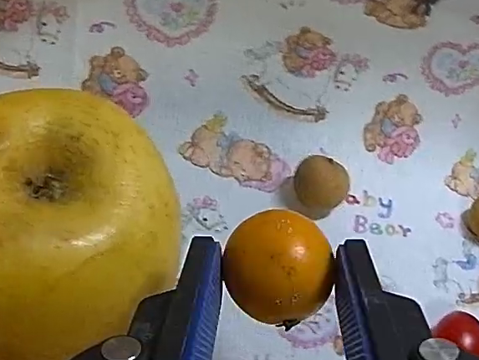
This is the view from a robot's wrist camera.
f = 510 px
Picture this frame reflected across its horizontal center line. On which side of the large yellow fruit at 40,220, left or right, does the orange at 277,254 land?
Options: left | right
right

Drawing a vertical line through the large yellow fruit at 40,220, how many of the red cherry tomato at 458,326 and the large yellow fruit at 40,220 lie strictly to its right in the picture: one or none?
Options: one | none
one

If a torch held at the camera lights two identical objects, which ends up lit more strongly, the large yellow fruit at 40,220 or the red cherry tomato at 458,326?
Options: the large yellow fruit | the red cherry tomato
the large yellow fruit

If the true camera distance of the large yellow fruit at 40,220 were mistakenly recorded as the distance of the red cherry tomato at 458,326, would the recorded value for the red cherry tomato at 458,326 be too low or too high?
Options: too low | too high
too low

Does a tool sliding straight from the orange at 277,254 to the red cherry tomato at 458,326 move toward the image's right edge?
Options: no | yes
yes

